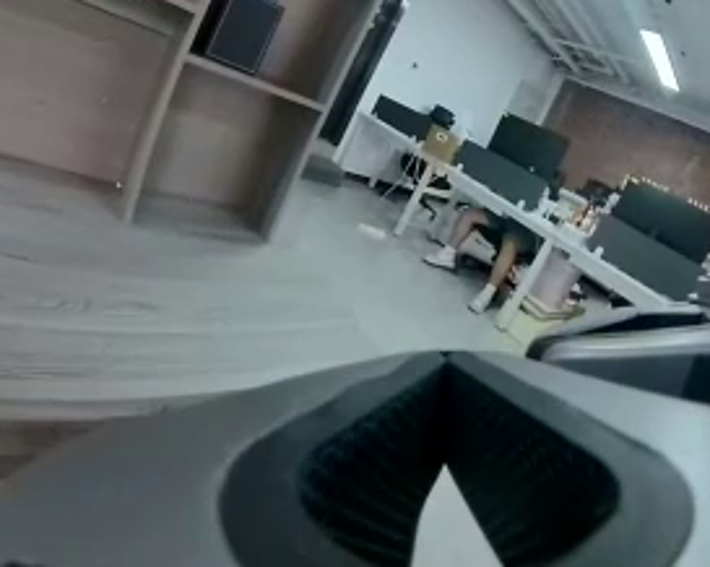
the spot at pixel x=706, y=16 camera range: 181 centimeters
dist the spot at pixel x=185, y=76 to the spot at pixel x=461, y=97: 408 centimeters
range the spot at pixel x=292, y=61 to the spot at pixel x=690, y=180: 507 centimeters
